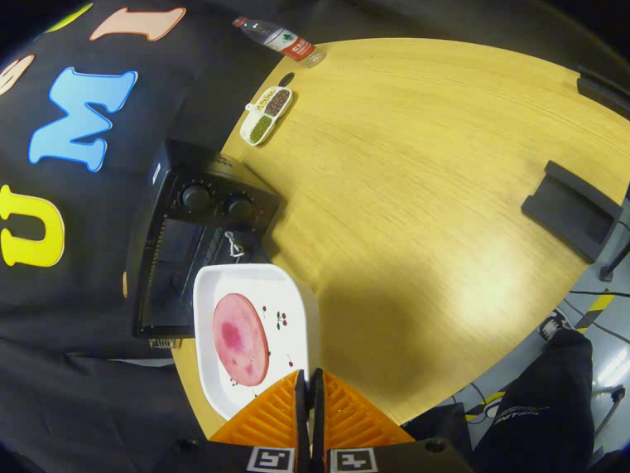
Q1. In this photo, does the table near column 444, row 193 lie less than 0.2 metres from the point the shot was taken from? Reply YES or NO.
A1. NO

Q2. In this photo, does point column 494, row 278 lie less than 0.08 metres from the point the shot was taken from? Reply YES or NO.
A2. NO

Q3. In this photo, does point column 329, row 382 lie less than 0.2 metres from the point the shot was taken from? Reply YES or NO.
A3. YES

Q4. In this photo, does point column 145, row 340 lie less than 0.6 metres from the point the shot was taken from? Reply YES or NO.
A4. NO

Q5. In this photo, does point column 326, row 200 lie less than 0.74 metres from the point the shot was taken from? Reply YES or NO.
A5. YES

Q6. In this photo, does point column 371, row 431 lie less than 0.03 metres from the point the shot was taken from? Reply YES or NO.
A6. NO

